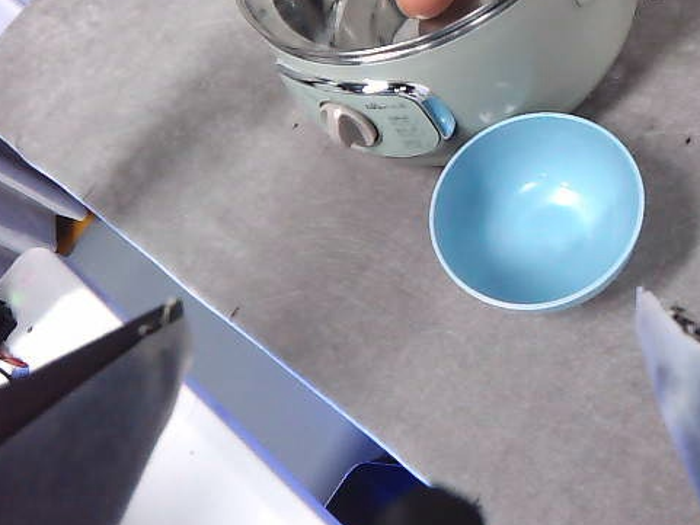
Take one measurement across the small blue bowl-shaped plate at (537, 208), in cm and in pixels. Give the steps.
Physical span ≈ 12.2 cm
Edges: (430, 211), (643, 211)
Apparent span = 643 - 430 = 213 px
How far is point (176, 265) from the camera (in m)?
0.52
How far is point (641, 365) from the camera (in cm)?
35.8
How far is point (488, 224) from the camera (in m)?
0.42
